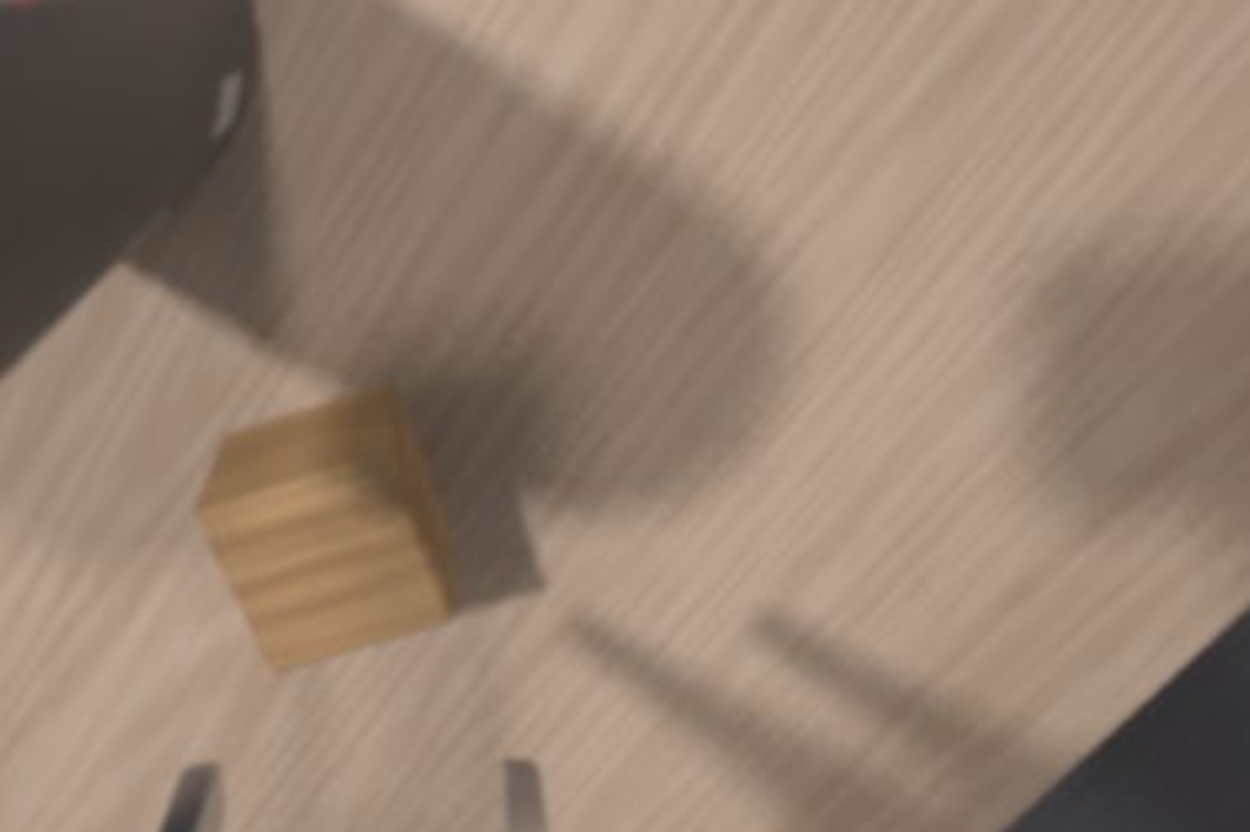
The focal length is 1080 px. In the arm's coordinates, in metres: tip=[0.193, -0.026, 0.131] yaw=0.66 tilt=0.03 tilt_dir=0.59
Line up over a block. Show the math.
Block: pixel (329, 528)
Where the gripper would land: (380, 536)
Gap right in the image ≈ -0.008 m
Gap up in the image ≈ 0.001 m
Image right, in the arm's axes = (cos(yaw), sin(yaw)) = (cos(0.66), sin(0.66)) = (0.790, 0.613)
Image up, in the arm's axes = (-sin(yaw), cos(yaw)) = (-0.613, 0.790)
Move = gap right × image right + gap up × image up = -0.008 × (0.790, 0.613) + 0.001 × (-0.613, 0.790) = (-0.007, -0.004) m
Target = tip + move = (0.193, -0.026) + (-0.007, -0.004) = (0.186, -0.030) m
Length of the move = √((-0.007)² + (-0.004)²) = 0.008 m
Lined up to begin with (within 0.02 m)? 0.008 < 0.02, so yes
